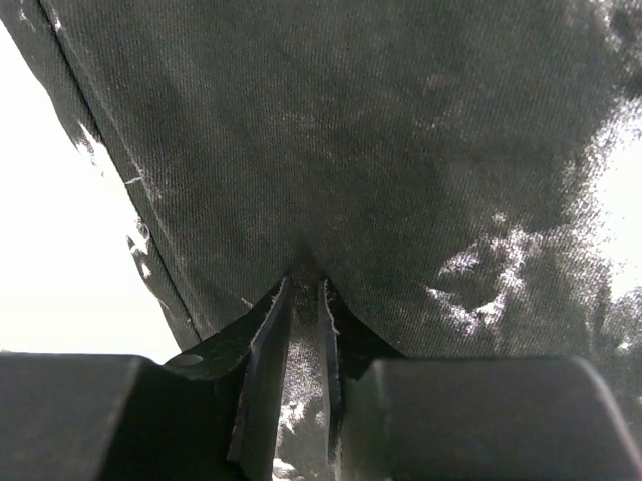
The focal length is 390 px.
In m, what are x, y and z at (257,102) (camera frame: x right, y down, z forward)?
(-0.018, -0.040, 0.109)

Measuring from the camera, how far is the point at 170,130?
119mm

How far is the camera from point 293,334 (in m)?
0.147

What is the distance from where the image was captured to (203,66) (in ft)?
0.355

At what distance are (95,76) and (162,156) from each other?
2.9 centimetres

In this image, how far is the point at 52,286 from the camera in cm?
16.6

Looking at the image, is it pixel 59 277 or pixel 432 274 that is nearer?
pixel 432 274

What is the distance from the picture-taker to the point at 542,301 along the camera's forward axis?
113mm

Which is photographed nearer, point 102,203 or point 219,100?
point 219,100

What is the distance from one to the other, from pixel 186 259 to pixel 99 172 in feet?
0.139

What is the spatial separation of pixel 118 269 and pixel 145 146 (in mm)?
59

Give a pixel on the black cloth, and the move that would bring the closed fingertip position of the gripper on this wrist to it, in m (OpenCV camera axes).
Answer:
(351, 130), offset (0.014, -0.047, -0.045)

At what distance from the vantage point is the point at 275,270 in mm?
135

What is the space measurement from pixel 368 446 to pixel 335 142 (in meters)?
0.083

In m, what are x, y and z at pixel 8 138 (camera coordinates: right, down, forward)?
(-0.108, -0.037, 0.135)

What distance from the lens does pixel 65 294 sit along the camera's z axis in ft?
0.549

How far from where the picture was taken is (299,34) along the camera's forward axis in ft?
0.319
